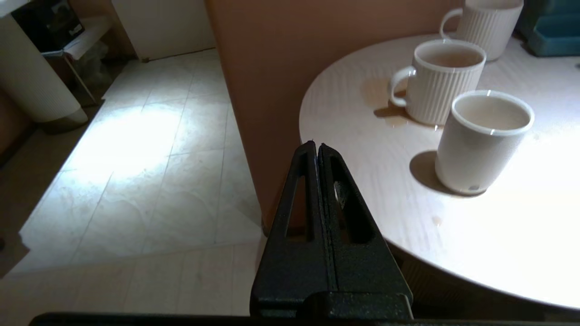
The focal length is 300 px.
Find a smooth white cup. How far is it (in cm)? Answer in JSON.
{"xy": [482, 105], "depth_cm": 35.0}
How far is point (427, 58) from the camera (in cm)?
45.6
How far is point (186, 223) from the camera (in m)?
1.32
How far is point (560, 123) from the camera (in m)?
0.44
